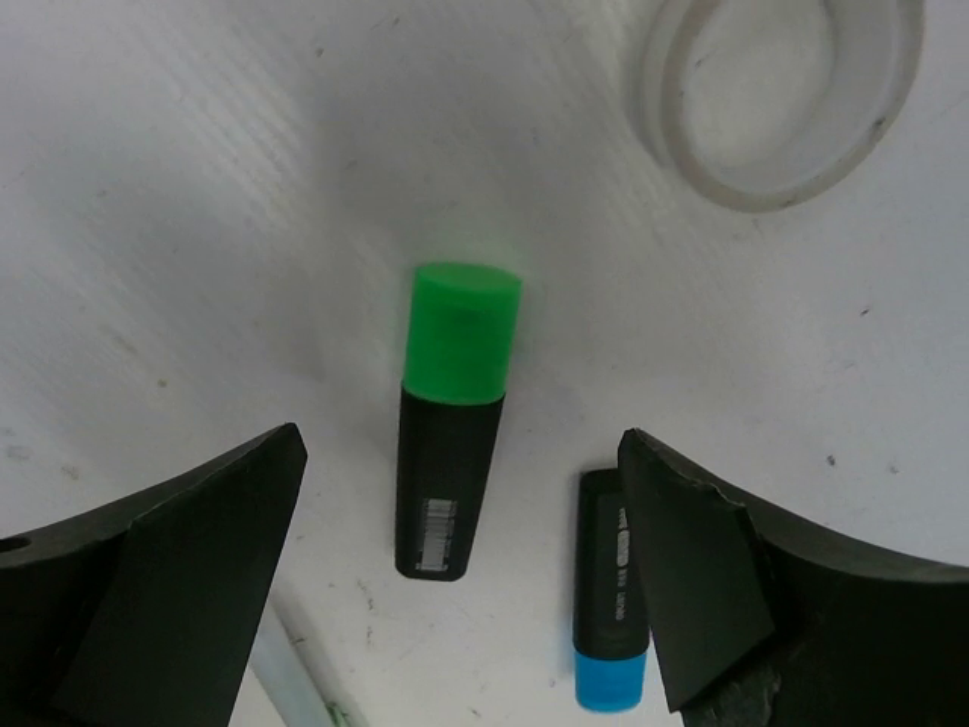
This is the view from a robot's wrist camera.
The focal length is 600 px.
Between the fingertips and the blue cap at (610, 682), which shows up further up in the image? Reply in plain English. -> The fingertips are further up in the image.
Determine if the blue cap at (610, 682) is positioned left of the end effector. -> no
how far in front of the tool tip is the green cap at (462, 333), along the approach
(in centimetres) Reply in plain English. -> Along the gripper's pointing direction, the green cap at (462, 333) lies ahead of the fingertips by 1.5 cm.
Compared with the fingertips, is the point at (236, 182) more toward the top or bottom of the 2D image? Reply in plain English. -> The point at (236, 182) is closer to the top edge than the fingertips.
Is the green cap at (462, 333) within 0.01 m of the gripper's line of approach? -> no
